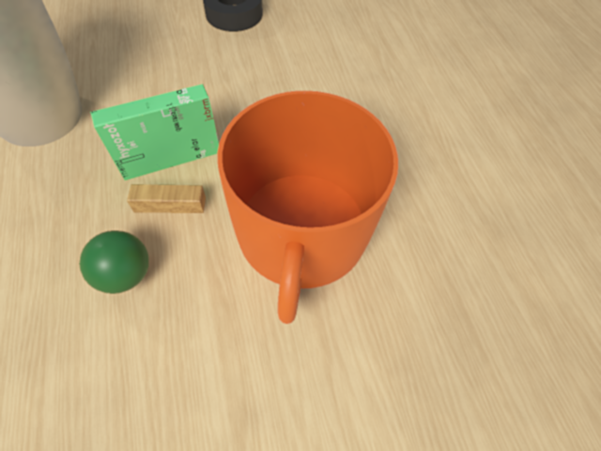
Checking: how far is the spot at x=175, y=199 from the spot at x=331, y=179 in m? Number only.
0.116
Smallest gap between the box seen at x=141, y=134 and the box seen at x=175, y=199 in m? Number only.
0.018
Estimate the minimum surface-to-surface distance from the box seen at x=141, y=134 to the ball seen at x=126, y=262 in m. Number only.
0.058
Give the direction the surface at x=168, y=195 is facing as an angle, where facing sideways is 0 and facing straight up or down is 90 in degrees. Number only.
88
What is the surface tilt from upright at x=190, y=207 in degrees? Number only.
0
